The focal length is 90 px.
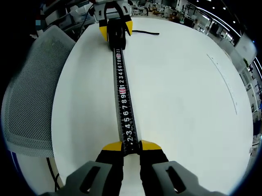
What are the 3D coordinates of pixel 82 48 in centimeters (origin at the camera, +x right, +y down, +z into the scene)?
(-17.6, -18.5, 22.7)

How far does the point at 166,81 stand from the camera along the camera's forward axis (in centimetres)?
17.2

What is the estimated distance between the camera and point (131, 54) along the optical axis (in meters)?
0.20

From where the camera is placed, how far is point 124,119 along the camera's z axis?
0.417 ft

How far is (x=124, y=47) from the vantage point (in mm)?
203

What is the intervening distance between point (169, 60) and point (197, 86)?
0.329ft

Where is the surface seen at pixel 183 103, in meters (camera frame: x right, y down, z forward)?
(0.105, 0.005, 0.153)

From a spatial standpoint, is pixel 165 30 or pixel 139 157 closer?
pixel 139 157

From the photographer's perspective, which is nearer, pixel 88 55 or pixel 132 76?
pixel 132 76

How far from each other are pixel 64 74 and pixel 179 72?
12.37 inches

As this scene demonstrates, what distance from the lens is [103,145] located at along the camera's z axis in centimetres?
12.5

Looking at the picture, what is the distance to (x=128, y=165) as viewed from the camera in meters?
0.11

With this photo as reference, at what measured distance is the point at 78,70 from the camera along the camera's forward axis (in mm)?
186

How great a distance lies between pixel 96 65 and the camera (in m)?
0.19

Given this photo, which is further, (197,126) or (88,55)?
(88,55)

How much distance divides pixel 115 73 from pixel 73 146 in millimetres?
166

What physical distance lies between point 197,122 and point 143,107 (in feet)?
0.40
